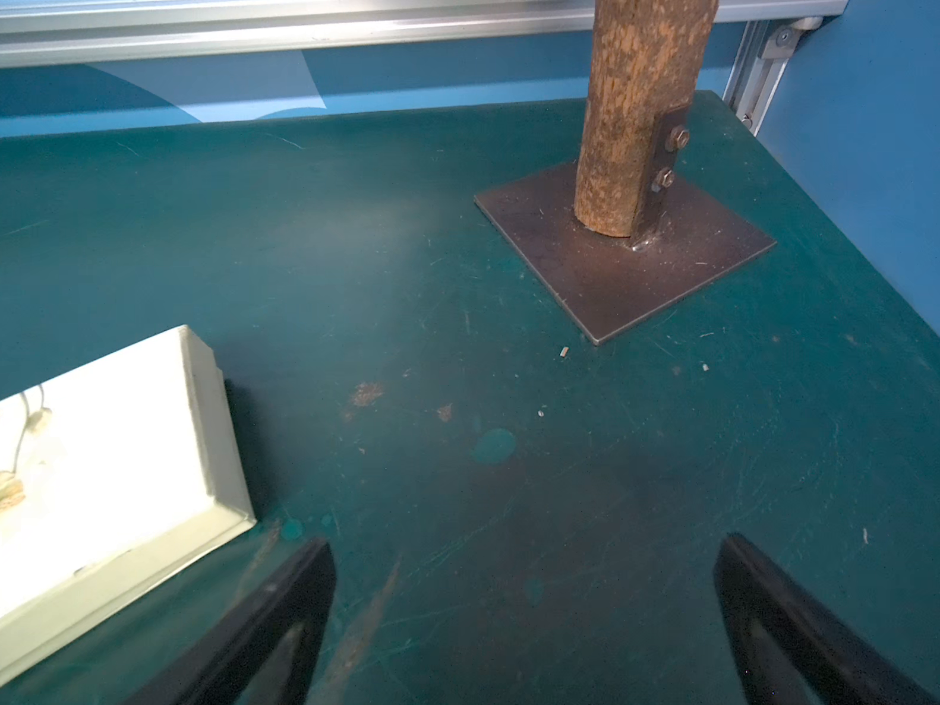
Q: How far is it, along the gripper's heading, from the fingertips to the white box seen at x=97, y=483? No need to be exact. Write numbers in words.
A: Four centimetres
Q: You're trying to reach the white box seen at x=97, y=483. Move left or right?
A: Left
